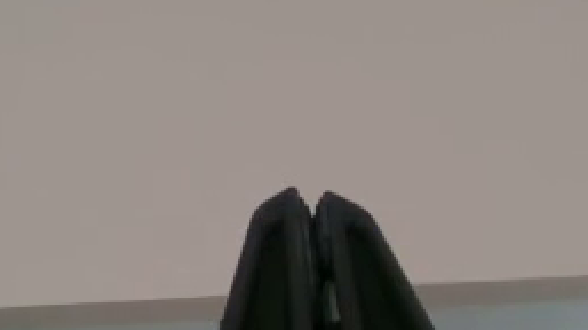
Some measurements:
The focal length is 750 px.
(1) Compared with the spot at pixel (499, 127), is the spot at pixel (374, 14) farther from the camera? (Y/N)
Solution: Y.
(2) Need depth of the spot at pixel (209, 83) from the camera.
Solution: 53.9 cm.
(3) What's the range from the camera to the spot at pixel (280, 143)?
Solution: 47.9 cm.
